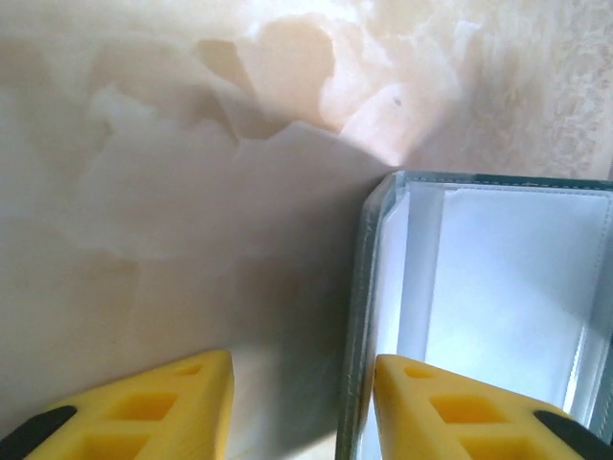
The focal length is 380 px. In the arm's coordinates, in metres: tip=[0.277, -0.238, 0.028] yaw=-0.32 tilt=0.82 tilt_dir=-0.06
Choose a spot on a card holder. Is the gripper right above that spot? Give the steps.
Card holder: pixel (484, 273)
Spot straight below the gripper: (263, 346)
Offset right in the picture ≈ 0.090 m
Offset up in the picture ≈ 0.004 m
Picture right, in the arm's axes = (cos(yaw), sin(yaw)) = (cos(-0.32), sin(-0.32)) = (0.949, -0.315)
Picture up, in the arm's axes = (-sin(yaw), cos(yaw)) = (0.315, 0.949)
Move = offset right * picture right + offset up * picture up = 0.090 * (0.949, -0.315) + 0.004 * (0.315, 0.949) = (0.087, -0.025) m
Target = tip + move = (0.277, -0.238) + (0.087, -0.025) = (0.364, -0.263) m
Distance to move = sqrt(0.087^2 + (-0.025)^2) = 0.091 m
Lined up (within 0.02 m)? 0.091 >= 0.02, so no
